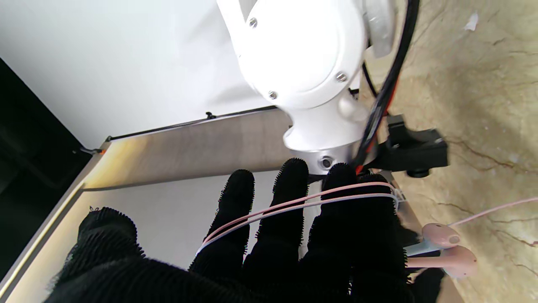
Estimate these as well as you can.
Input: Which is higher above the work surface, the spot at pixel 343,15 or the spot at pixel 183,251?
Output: The spot at pixel 183,251
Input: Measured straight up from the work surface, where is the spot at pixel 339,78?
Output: About 206 mm
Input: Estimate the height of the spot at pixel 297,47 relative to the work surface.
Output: About 228 mm
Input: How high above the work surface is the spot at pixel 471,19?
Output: About 0 mm
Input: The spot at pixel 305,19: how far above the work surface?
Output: About 221 mm
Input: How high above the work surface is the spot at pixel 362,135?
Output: About 192 mm
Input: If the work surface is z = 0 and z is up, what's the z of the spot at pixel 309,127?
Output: About 226 mm
